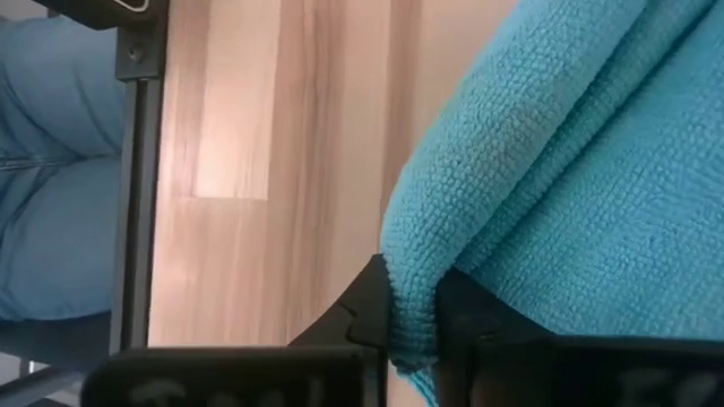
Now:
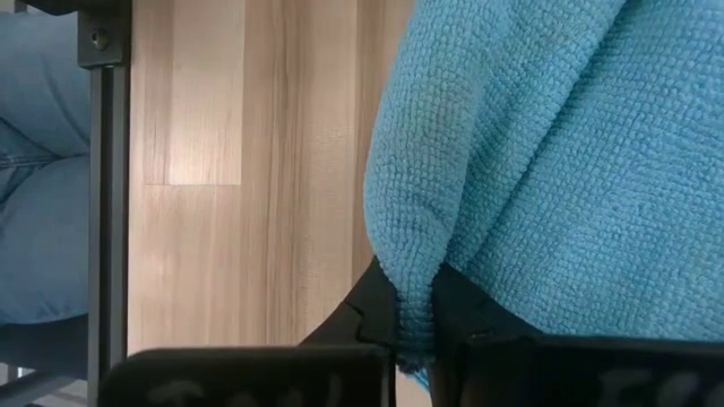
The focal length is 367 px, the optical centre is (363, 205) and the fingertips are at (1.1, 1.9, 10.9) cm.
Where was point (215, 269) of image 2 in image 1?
[238, 282]
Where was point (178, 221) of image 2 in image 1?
[203, 233]
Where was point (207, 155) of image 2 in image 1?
[235, 169]
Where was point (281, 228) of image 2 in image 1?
[306, 245]
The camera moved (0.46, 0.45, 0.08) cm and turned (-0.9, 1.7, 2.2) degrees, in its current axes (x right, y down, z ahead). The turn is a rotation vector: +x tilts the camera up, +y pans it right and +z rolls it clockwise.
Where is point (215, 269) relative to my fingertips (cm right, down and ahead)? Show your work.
Same point in image 1: (238, 282)
Lens distortion: small
With the camera's turn undone = (238, 282) rotated by (0.9, -1.7, -2.2) degrees = (229, 282)
Shift in x = 229 − 215 = 14 px
Pixels from centre = 229 − 363 = -134 px
Depth = (focal length × move right − pixels from centre × move ahead) ÷ shift = (367 × 0.46 − (-134) × 0.08) ÷ 14 = (168.82 − (-10.72)) ÷ 14 = 179.54 ÷ 14 = 12.8 cm
Right of the camera = (x − centre x) × depth ÷ focal length = (215 − 363) × 12.8 ÷ 367 = -5.2 cm
Down from the camera = (y − centre y) × depth ÷ focal length = (269 − 205) × 12.8 ÷ 367 = 2.2 cm
Offset = (right, down, depth) − fingertips = (-5.2, 2.2, 12.8) − (1.1, 1.9, 10.9) = (-6.3, 0.3, 1.9) cm
Between the fingers? no
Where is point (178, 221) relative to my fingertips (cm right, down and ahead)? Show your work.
Same point in image 1: (203, 233)
Lens distortion: small
With the camera's turn undone = (203, 233) rotated by (0.9, -1.7, -2.2) degrees = (191, 234)
Shift in x = 191 − 178 = 13 px
Pixels from centre = 191 − 363 = -172 px
Depth = (focal length × move right − pixels from centre × move ahead) ÷ shift = (367 × 0.46 − (-172) × 0.08) ÷ 13 = (168.82 − (-13.76)) ÷ 13 = 182.58 ÷ 13 = 14.0 cm
Right of the camera = (x − centre x) × depth ÷ focal length = (178 − 363) × 14.0 ÷ 367 = -7.1 cm
Down from the camera = (y − centre y) × depth ÷ focal length = (221 − 205) × 14.0 ÷ 367 = 0.6 cm
Offset = (right, down, depth) − fingertips = (-7.1, 0.6, 14.0) − (1.1, 1.9, 10.9) = (-8.2, -1.3, 3.1) cm
Between the fingers? no
